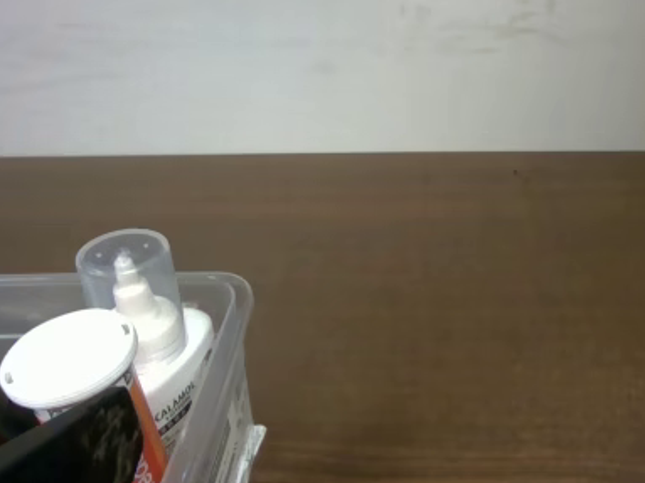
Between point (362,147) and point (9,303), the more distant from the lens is point (362,147).
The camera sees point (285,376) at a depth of 13.5 inches.
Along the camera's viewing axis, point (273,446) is 11.9 inches out.
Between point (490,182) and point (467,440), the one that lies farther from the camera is point (490,182).
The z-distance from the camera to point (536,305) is 14.6 inches.
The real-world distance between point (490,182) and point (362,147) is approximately 6.2 inches.
